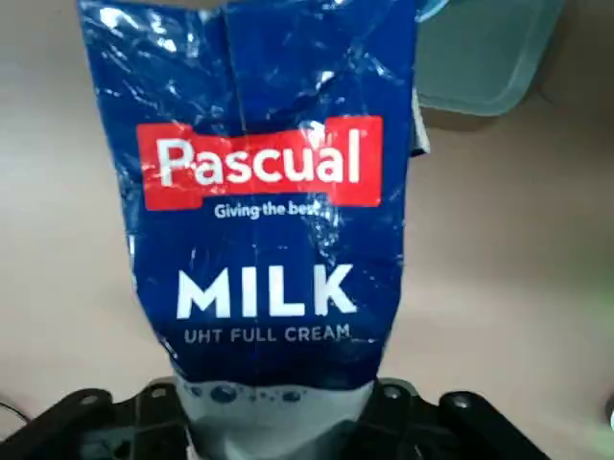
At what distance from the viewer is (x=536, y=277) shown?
44.2cm

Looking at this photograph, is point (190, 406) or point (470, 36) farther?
point (470, 36)

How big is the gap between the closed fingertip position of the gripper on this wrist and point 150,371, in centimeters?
45.5

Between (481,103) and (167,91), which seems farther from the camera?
(481,103)

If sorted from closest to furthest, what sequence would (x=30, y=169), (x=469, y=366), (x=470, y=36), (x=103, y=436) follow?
(x=103, y=436)
(x=470, y=36)
(x=30, y=169)
(x=469, y=366)

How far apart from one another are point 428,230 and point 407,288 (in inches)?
3.18

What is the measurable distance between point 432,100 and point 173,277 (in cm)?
34.1

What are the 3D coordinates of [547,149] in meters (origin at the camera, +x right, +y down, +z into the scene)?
(0.242, -0.087, 0.375)

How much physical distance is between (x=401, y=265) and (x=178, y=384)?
0.058m

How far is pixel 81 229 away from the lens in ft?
1.410

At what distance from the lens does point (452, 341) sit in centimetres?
48.9

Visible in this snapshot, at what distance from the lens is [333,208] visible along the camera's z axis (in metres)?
0.073

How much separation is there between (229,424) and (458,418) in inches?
2.30

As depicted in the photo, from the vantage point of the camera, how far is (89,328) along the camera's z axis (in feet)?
1.628

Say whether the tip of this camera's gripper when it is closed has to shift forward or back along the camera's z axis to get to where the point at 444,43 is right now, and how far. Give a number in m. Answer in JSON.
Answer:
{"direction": "forward", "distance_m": 0.173}

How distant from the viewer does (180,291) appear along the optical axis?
75 mm

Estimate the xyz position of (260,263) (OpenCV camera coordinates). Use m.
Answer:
(-0.009, 0.005, 0.073)

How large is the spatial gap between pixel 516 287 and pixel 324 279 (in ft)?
1.484

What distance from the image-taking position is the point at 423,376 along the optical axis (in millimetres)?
518

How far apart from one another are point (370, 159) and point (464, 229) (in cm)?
38.1

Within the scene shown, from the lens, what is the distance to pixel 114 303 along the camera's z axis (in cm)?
47.6

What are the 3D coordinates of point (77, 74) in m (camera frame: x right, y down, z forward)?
(-0.223, -0.155, 0.355)

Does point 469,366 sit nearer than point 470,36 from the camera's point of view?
No

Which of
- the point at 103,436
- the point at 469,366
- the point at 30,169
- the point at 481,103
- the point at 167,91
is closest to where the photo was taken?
the point at 167,91

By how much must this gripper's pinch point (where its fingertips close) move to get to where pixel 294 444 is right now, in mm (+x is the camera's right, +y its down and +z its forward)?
(5, -1, -68)

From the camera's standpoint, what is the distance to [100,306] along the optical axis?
1.572 feet

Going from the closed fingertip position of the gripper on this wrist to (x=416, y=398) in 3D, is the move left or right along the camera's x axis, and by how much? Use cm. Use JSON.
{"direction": "right", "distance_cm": 3.8}
